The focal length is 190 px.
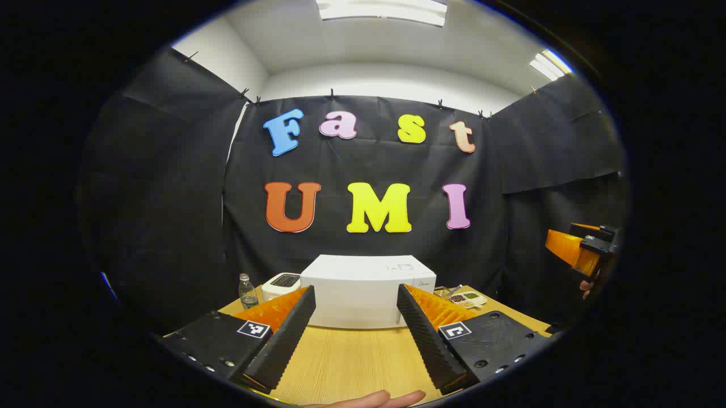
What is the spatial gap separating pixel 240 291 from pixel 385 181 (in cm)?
86.8

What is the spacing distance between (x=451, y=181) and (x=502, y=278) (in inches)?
33.27

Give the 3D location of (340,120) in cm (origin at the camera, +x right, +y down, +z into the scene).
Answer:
(-12.5, -58.1, 97.8)

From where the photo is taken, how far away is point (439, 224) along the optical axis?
3.019 feet

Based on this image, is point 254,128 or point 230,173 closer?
point 230,173

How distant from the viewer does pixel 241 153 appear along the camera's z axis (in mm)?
837

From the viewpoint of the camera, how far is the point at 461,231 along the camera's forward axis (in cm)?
91.4

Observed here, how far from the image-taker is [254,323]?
0.224ft

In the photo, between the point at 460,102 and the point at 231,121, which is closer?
the point at 231,121

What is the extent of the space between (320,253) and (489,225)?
1007mm

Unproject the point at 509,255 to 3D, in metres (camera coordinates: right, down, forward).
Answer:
(0.951, 0.360, 0.832)

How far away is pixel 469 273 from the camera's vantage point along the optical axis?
0.880m

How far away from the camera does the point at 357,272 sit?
50.4 cm

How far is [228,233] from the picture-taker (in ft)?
2.487

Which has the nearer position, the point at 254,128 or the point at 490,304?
the point at 490,304

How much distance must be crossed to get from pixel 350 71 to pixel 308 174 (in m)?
1.101

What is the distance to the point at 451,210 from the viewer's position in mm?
925

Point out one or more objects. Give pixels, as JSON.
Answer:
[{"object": "wooden table", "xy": [352, 362]}]
